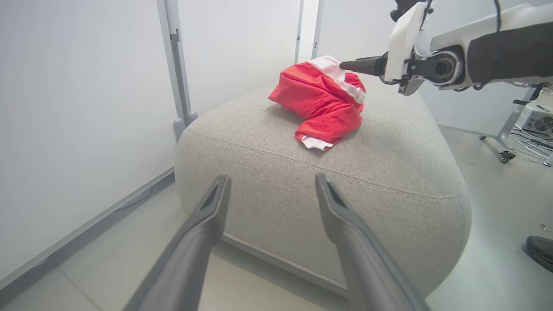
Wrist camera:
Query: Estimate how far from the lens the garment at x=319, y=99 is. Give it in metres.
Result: Its depth is about 0.362 m.
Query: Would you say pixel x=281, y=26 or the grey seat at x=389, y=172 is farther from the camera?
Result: Pixel x=281, y=26 is deeper.
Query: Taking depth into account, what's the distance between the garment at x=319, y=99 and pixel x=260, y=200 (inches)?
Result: Straight line: 8.1 in.
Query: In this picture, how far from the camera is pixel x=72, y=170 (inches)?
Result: 18.3 in or so.
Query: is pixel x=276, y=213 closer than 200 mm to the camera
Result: no
